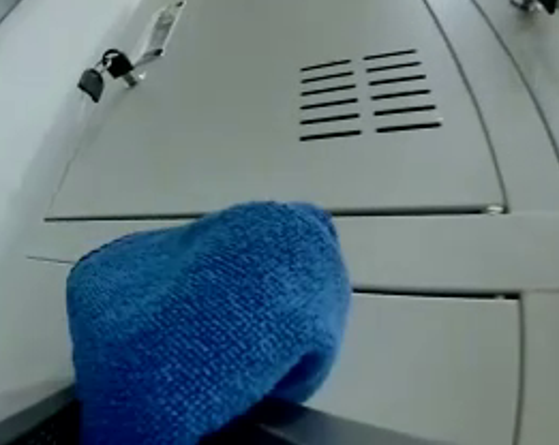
the spot at pixel (367, 309) camera distance = 5 inches
camera depth of the spot at pixel (223, 283) = 3 inches
closer to camera (the spot at pixel (39, 364) vs the spot at pixel (65, 78)) = the spot at pixel (39, 364)
the spot at pixel (223, 283) to the spot at pixel (24, 11) dist = 15 inches
depth reading for the spot at pixel (24, 11) = 9 inches
